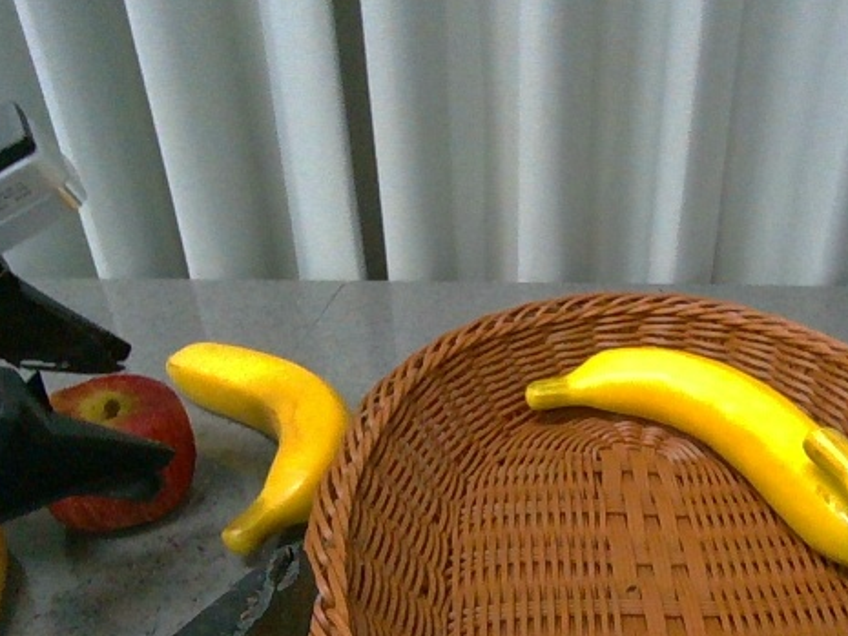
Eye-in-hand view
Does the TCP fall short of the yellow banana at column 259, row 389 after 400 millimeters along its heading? no
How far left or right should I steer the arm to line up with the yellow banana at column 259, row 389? left 15.1 centimeters
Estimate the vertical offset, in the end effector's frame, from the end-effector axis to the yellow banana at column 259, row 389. down 12.0 centimeters
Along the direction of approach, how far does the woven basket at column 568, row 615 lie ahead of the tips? 12.4 centimeters
